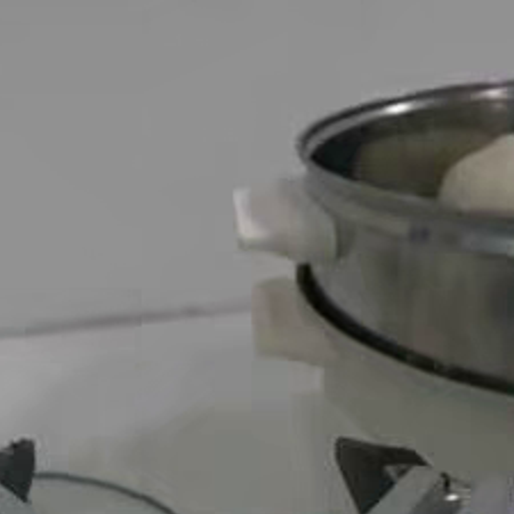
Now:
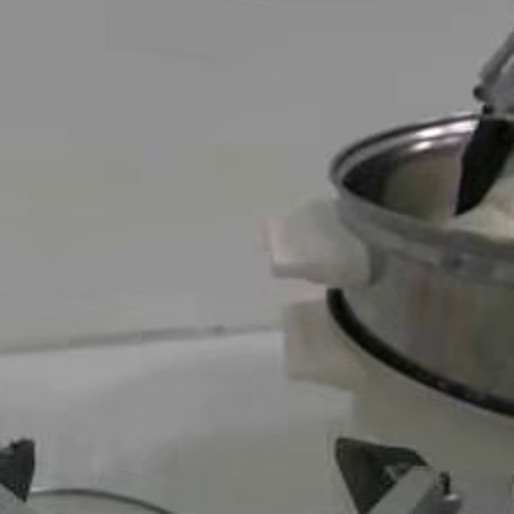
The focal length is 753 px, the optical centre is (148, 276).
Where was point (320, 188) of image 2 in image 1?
[287, 163]
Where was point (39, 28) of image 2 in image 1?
[4, 7]
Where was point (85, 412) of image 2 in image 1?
[57, 396]
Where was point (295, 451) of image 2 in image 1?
[268, 431]
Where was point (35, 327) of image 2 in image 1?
[6, 312]
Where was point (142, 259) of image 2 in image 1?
[113, 241]
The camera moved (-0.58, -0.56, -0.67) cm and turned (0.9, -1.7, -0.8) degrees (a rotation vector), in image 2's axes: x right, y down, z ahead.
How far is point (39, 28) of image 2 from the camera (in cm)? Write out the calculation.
Match in image 1: (4, 7)
Lens distortion: small
Corrected for the turn = (4, 7) rotated by (-0.9, 1.7, 0.8) degrees = (31, 20)
Shift in x = 31 - 39 = -8 px, too small to triangulate
Depth by eye: about 63.3 cm
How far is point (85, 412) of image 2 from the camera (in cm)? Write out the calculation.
Match in image 1: (57, 396)
Lens distortion: small
Corrected for the turn = (57, 396) rotated by (-0.9, 1.7, 0.8) degrees = (78, 407)
Shift in x = 78 - 85 = -7 px, too small to triangulate
Depth by eye: about 62.2 cm
